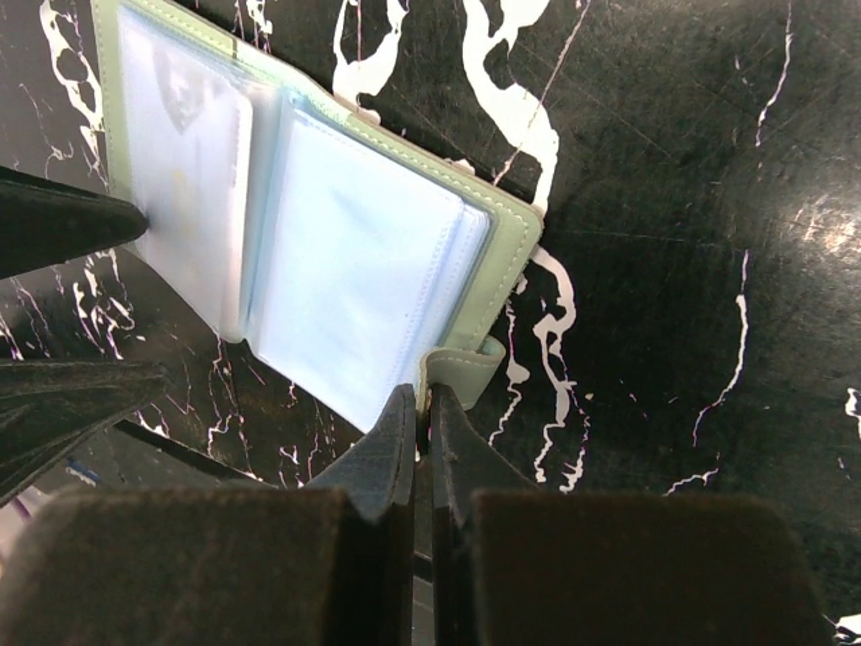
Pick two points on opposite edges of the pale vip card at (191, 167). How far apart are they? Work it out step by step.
Physical size ~ 9.4 cm
Edges: (184, 43), (201, 316)
Apparent size = sqrt((201 - 184)**2 + (316 - 43)**2) = 274 px
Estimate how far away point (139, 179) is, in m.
0.191
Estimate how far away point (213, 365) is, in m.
0.233
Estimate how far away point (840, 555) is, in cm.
13.4
